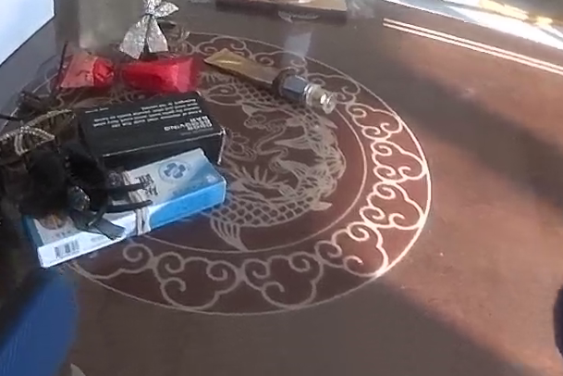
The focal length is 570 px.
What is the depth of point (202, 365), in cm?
30.8
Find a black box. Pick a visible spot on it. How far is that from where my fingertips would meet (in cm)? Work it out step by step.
Where the fingertips would meet: at (315, 268), depth ~ 12.9 cm
Black box: at (134, 131), depth ~ 40.8 cm
Forward = object depth - fingertip depth = 40.8 - 12.9 = 27.9 cm
Right of the fingertips ~ -13.2 cm
Down from the fingertips ~ -2.1 cm
Total distance = sqrt(forward**2 + right**2 + down**2) = sqrt(27.9**2 + (-13.2)**2 + (-2.1)**2) = 30.9 cm
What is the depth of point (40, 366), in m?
0.090
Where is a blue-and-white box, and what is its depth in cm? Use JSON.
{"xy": [180, 186], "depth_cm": 38.8}
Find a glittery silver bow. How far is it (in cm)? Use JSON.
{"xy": [144, 36], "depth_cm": 50.6}
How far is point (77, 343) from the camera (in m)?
0.300
